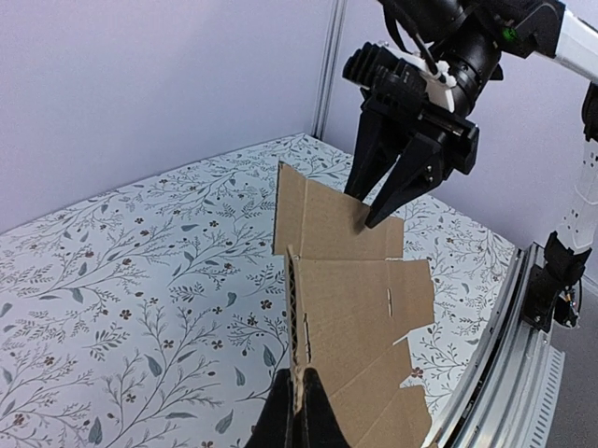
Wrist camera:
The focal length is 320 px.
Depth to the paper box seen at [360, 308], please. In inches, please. Somewhere near 9.6 inches.
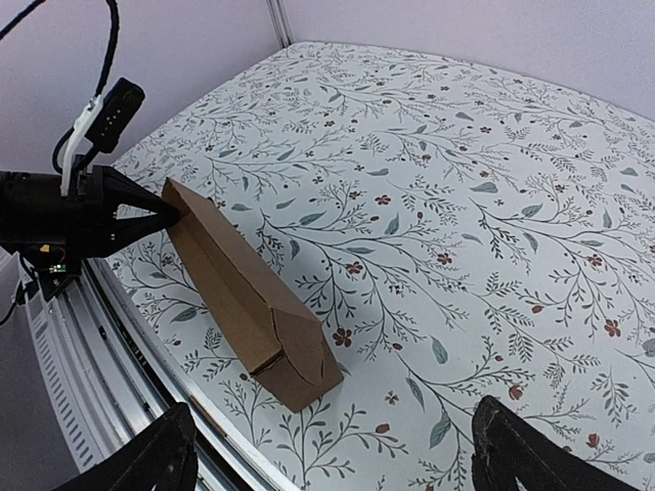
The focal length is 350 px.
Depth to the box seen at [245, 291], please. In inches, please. Somewhere near 8.5 inches.
